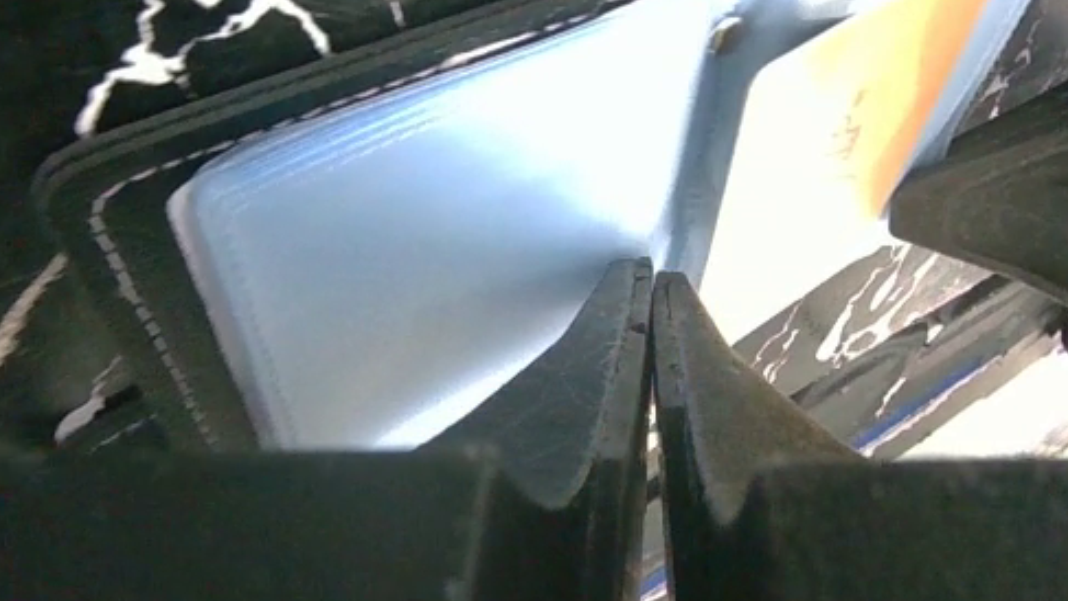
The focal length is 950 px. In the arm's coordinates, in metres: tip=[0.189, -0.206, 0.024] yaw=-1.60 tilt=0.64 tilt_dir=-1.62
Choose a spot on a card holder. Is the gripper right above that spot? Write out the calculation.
Card holder: pixel (341, 235)
Spot straight below the gripper: (612, 241)
Error right in the picture ≈ -0.039 m
Error up in the picture ≈ 0.043 m
Picture right, in the arm's axes = (cos(yaw), sin(yaw)) = (cos(-1.60), sin(-1.60)) = (-0.029, -1.000)
Picture up, in the arm's axes = (-sin(yaw), cos(yaw)) = (1.000, -0.029)
Move = error right * picture right + error up * picture up = -0.039 * (-0.029, -1.000) + 0.043 * (1.000, -0.029) = (0.044, 0.038) m
Goal = tip + move = (0.189, -0.206) + (0.044, 0.038) = (0.233, -0.168) m
Length of the move = sqrt(0.044^2 + 0.038^2) = 0.058 m
Lined up (within 0.02 m)? 0.058 >= 0.02, so no
